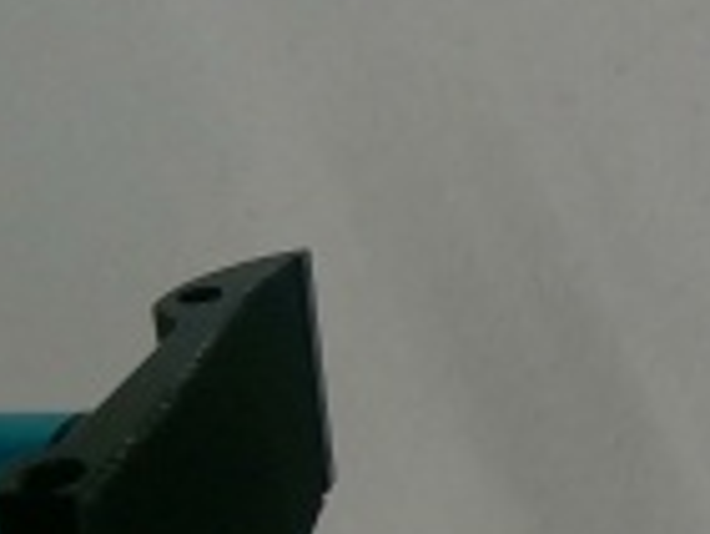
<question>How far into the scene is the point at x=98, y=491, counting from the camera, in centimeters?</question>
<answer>6.8 centimeters</answer>
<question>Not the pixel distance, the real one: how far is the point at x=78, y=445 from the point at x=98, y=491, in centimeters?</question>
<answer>0.7 centimeters</answer>
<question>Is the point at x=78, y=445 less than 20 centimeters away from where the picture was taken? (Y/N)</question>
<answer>Y</answer>
